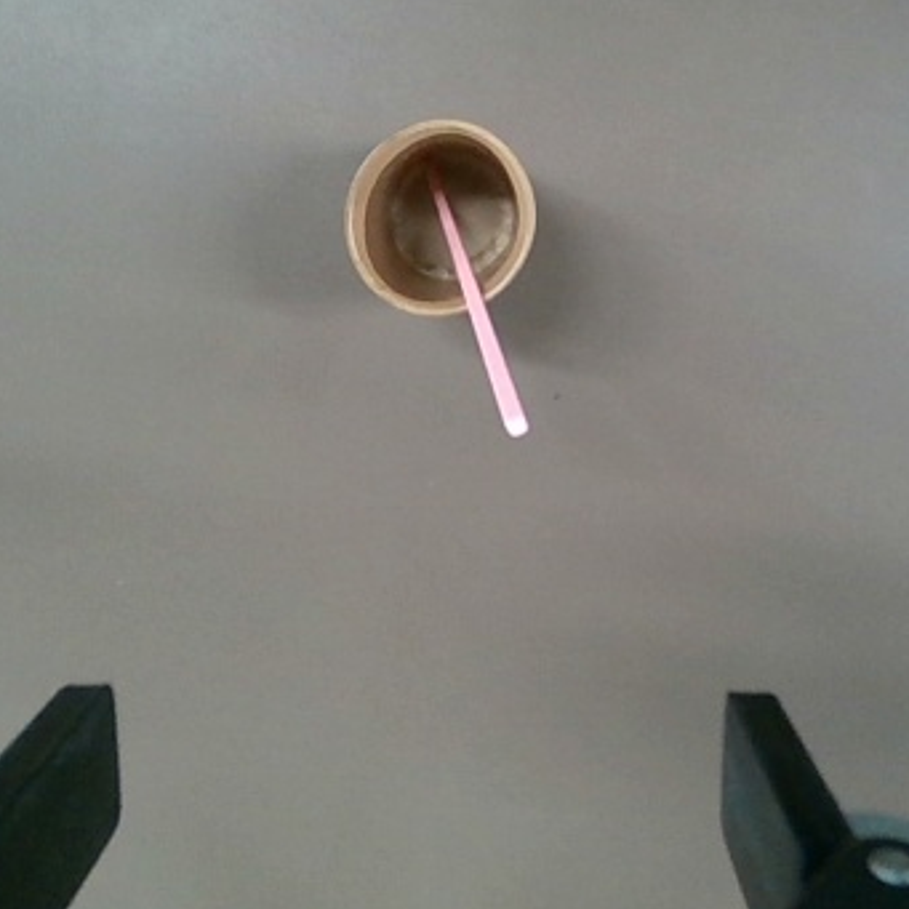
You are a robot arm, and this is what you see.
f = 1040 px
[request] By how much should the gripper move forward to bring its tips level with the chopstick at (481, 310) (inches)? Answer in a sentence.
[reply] Along where the gripper points, the separation between its tips and the chopstick at (481, 310) is 10.7 inches.
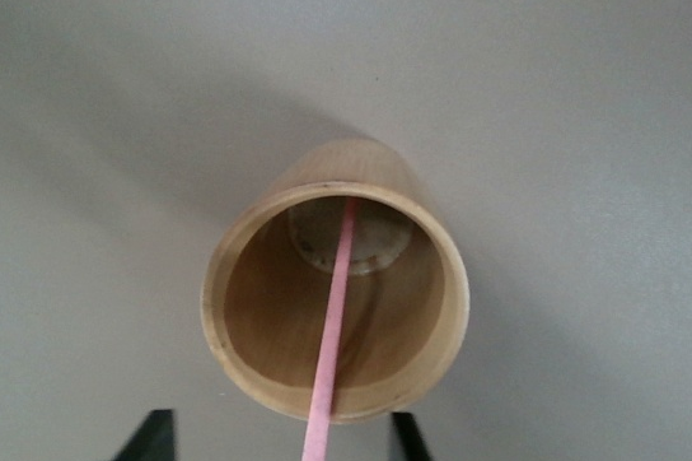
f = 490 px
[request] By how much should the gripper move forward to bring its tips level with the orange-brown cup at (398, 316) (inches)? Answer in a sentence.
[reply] Along where the gripper points, the separation between its tips and the orange-brown cup at (398, 316) is 1.7 inches.
